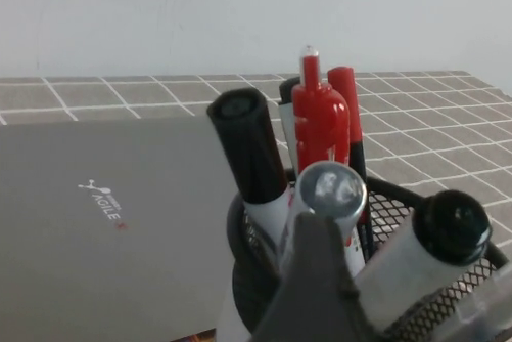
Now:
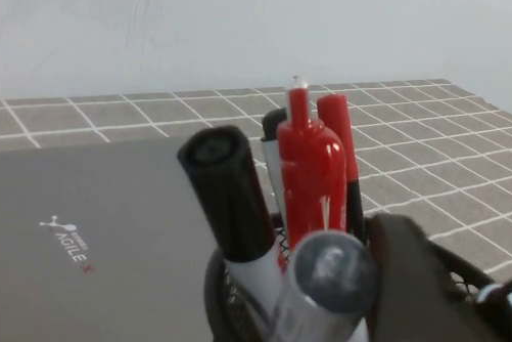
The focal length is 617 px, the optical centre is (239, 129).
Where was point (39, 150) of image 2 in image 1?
[76, 122]
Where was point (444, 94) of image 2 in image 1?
[462, 85]
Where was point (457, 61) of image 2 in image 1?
[477, 54]
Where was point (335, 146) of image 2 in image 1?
[341, 106]
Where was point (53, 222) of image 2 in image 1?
[90, 185]
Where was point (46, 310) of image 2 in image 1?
[85, 259]
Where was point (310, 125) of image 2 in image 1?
[319, 87]
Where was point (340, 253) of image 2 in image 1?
[334, 176]
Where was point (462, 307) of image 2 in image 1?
on the gripper
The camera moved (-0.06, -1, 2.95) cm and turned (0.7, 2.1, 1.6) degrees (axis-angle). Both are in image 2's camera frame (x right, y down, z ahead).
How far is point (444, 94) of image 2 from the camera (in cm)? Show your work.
Match in image 1: (462, 85)
Lens distortion: small
Corrected for the turn = (462, 85) rotated by (-0.7, -2.1, -1.6) degrees = (435, 87)
Shift in x = 435 - 444 = -9 px, too small to triangulate
Estimated depth ≈ 72.5 cm
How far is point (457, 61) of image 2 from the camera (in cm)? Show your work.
Match in image 1: (477, 54)
Lens distortion: small
Corrected for the turn = (477, 54) rotated by (-0.7, -2.1, -1.6) degrees = (449, 56)
Shift in x = 449 - 457 = -8 px, too small to triangulate
Estimated depth ≈ 78.6 cm
